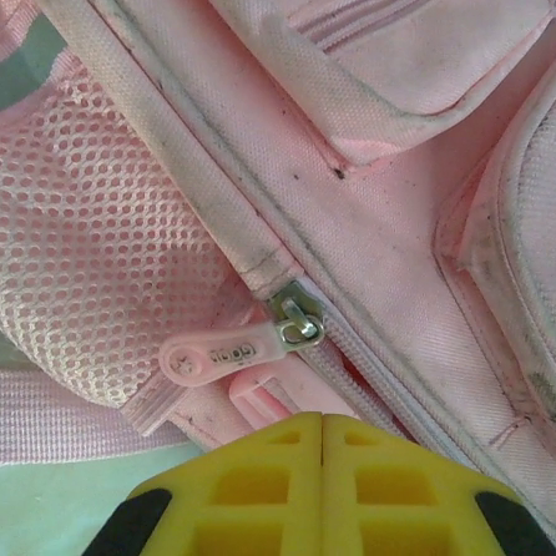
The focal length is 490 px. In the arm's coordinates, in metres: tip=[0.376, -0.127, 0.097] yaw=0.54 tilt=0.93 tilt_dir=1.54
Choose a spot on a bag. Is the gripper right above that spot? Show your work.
Bag: at (499, 294)
Going straight down, the gripper lands at: (208, 427)
Offset right in the image ≈ 0.051 m
Offset up in the image ≈ 0.033 m
Image right, in the arm's axes = (cos(yaw), sin(yaw)) = (cos(0.54), sin(0.54)) = (0.858, 0.514)
Image up, in the arm's axes = (-sin(yaw), cos(yaw)) = (-0.514, 0.858)
Move = offset right × image right + offset up × image up = 0.051 × (0.858, 0.514) + 0.033 × (-0.514, 0.858) = (0.027, 0.055) m
New position = tip + move = (0.376, -0.127) + (0.027, 0.055) = (0.403, -0.072) m
Length of the move = √(0.027² + 0.055²) = 0.061 m
Lined up (within 0.02 m)? 0.061 ≥ 0.02, so no
